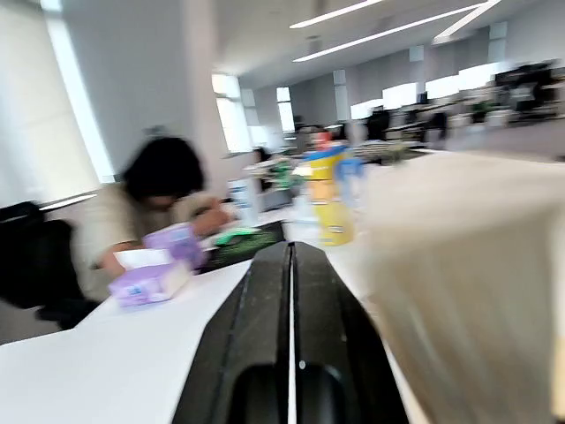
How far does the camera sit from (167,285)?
1.832 ft

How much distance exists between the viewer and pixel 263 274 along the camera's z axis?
0.234 ft

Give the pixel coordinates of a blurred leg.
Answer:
[468,274]

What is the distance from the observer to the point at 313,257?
0.075m

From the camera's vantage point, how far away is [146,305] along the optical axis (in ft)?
1.832

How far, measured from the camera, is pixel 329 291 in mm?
64

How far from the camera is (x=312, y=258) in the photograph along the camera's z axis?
0.245ft

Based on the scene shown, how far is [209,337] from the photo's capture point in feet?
0.190
